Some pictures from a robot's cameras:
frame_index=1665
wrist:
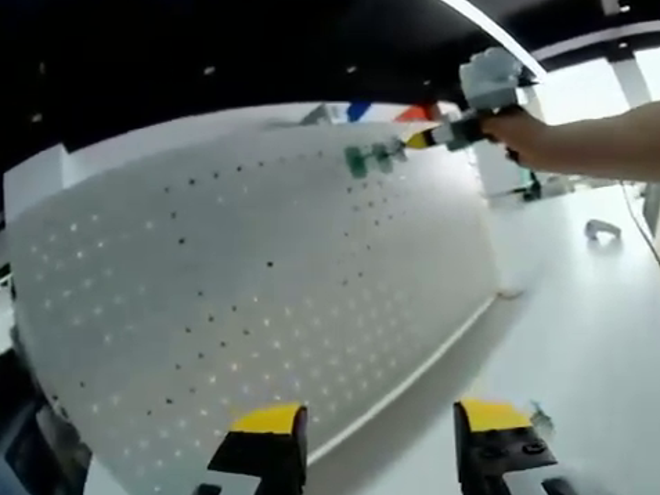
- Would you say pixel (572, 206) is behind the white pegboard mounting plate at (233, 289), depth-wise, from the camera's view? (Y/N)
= Y
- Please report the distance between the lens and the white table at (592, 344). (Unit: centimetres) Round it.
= 25
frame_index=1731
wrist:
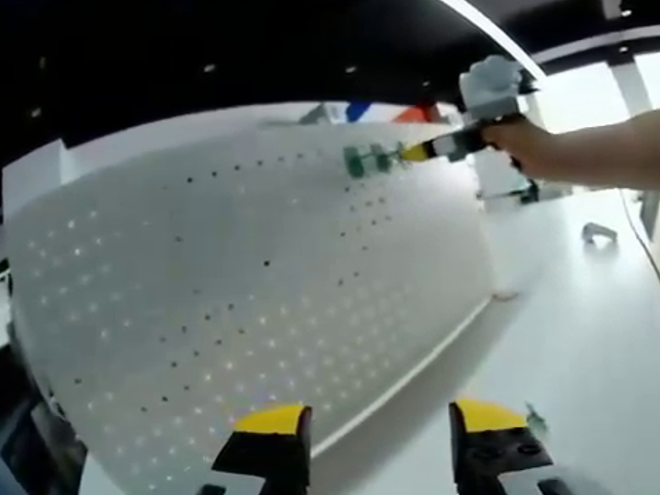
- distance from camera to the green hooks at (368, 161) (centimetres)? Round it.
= 39
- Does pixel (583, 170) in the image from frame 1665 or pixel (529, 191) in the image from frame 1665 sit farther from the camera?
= pixel (529, 191) in the image from frame 1665
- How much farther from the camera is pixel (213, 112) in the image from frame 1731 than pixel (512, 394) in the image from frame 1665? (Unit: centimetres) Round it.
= 237
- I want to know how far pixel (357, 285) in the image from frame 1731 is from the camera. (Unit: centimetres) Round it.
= 36
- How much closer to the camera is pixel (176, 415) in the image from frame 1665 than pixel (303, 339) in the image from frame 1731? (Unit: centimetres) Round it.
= 9
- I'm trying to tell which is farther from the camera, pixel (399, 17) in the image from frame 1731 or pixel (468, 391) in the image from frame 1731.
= pixel (399, 17) in the image from frame 1731
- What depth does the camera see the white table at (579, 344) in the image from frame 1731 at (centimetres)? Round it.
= 27
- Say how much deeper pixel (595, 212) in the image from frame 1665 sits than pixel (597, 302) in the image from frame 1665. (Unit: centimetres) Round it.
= 49
